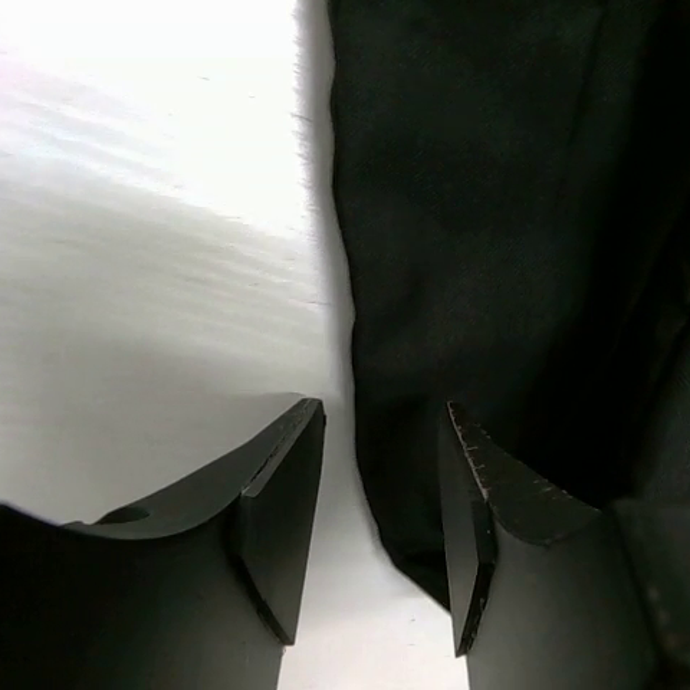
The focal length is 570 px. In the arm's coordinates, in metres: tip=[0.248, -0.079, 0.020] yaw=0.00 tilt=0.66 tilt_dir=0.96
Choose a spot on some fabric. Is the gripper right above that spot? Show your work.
Fabric: at (603, 200)
Spot straight below the gripper: (365, 399)
Error right in the picture ≈ 0.074 m
Error up in the picture ≈ 0.051 m
Picture right, in the arm's axes = (cos(yaw), sin(yaw)) = (cos(0.00), sin(0.00)) = (1.000, 0.000)
Picture up, in the arm's axes = (-sin(yaw), cos(yaw)) = (0.000, 1.000)
Move = error right × picture right + error up × picture up = 0.074 × (1.000, 0.000) + 0.051 × (0.000, 1.000) = (0.074, 0.051) m
New position = tip + move = (0.248, -0.079) + (0.074, 0.051) = (0.322, -0.028) m
Distance to move = √(0.074² + 0.051²) = 0.090 m
Lined up (within 0.02 m)? 0.090 ≥ 0.02, so no
